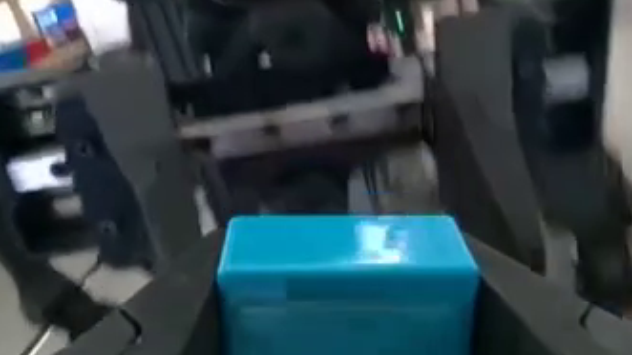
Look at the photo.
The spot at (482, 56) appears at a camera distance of 6 inches.
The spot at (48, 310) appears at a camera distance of 30 inches.
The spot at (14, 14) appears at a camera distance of 198 inches.
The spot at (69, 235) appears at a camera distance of 7 inches.
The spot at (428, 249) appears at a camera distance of 3 inches.
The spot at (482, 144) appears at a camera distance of 6 inches.
